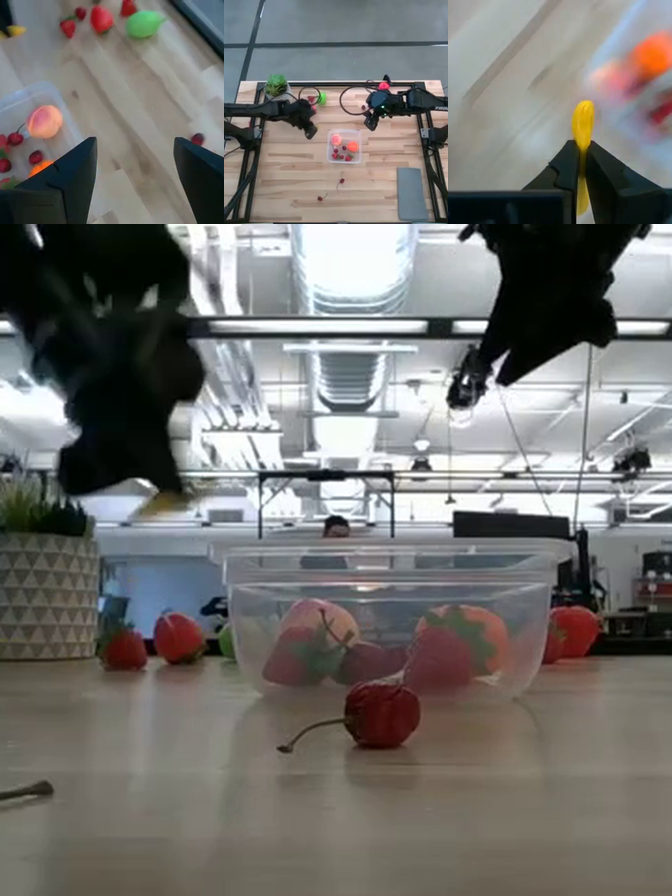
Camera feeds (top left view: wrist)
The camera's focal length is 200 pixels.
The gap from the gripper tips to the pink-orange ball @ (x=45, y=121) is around 23cm.
